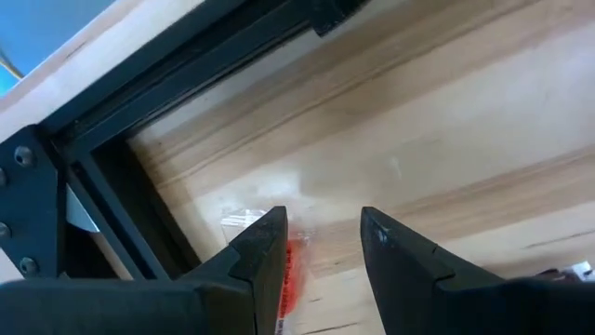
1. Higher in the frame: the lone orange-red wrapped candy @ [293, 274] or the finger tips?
the finger tips
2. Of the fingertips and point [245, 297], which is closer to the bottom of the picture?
point [245, 297]
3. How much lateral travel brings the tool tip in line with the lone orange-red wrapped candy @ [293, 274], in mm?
left by 13
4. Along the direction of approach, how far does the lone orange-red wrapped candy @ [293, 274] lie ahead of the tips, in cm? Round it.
2
